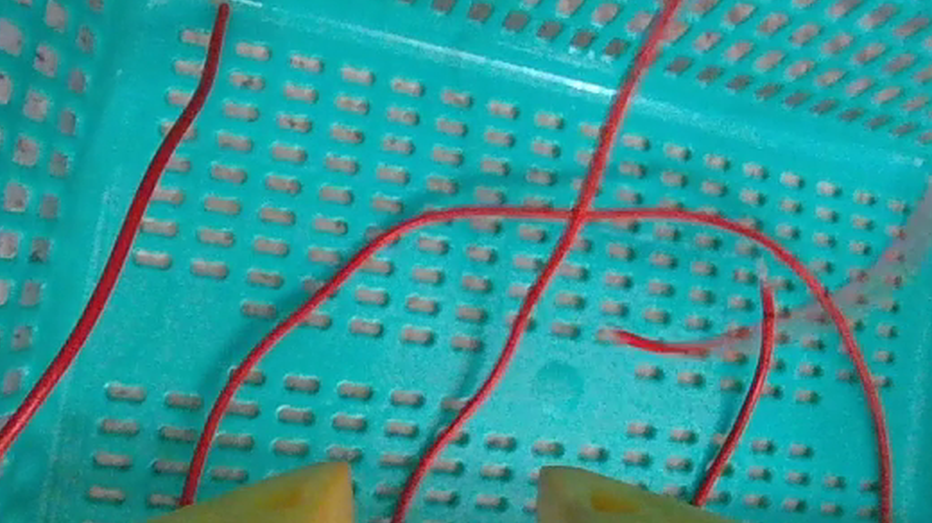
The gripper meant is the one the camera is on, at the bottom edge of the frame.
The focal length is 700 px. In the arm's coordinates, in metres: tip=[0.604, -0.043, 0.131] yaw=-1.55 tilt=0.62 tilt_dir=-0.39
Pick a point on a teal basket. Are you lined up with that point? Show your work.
Teal basket: pixel (22, 33)
Going straight down, the gripper lands at: (341, 399)
Error right in the picture ≈ -0.073 m
Error up in the picture ≈ 0.083 m
Picture right, in the arm's axes = (cos(yaw), sin(yaw)) = (cos(-1.55), sin(-1.55)) = (0.021, -1.000)
Picture up, in the arm's axes = (-sin(yaw), cos(yaw)) = (1.000, 0.021)
Move = error right · picture right + error up · picture up = -0.073 · (0.021, -1.000) + 0.083 · (1.000, 0.021) = (0.081, 0.075) m
New position = tip + move = (0.604, -0.043) + (0.081, 0.075) = (0.685, 0.032) m
Length of the move = √(0.081² + 0.075²) = 0.110 m
Lined up (within 0.02 m)? 0.110 ≥ 0.02, so no
